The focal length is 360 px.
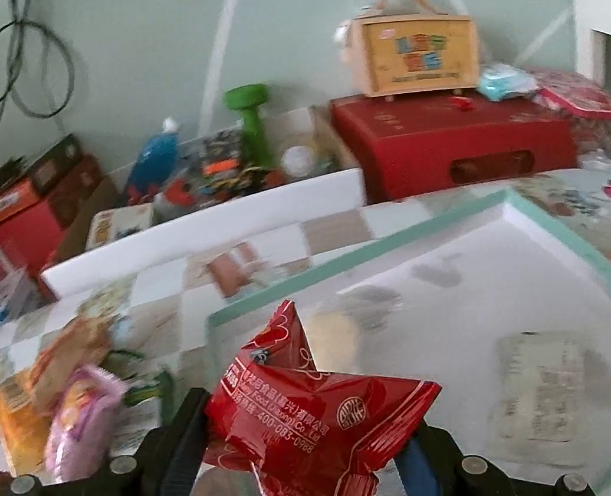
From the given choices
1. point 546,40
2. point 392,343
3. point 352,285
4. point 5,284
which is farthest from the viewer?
point 546,40

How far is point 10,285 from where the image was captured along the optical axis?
44.5 cm

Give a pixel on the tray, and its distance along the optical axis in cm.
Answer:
[544,276], 25.0 cm

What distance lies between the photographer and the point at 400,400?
0.091 meters

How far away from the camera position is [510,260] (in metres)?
0.272

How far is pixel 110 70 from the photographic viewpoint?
52.6cm

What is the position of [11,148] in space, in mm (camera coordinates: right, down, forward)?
(-584, -229, 536)

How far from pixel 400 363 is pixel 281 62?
54.6cm

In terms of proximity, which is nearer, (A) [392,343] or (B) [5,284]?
(A) [392,343]

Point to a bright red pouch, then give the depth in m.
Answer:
(318, 432), 0.085 m

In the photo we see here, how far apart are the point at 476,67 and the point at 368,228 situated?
0.410m

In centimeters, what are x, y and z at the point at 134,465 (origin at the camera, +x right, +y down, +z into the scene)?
(-4.1, 5.0, 6.8)

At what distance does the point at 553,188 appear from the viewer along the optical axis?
33.7 centimetres

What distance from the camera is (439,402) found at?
19.4 cm

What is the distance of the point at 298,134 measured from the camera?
0.644 meters

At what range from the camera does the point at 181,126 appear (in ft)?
2.018

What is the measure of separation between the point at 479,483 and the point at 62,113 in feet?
2.485

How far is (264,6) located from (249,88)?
0.519 ft

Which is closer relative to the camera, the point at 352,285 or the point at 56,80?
the point at 352,285
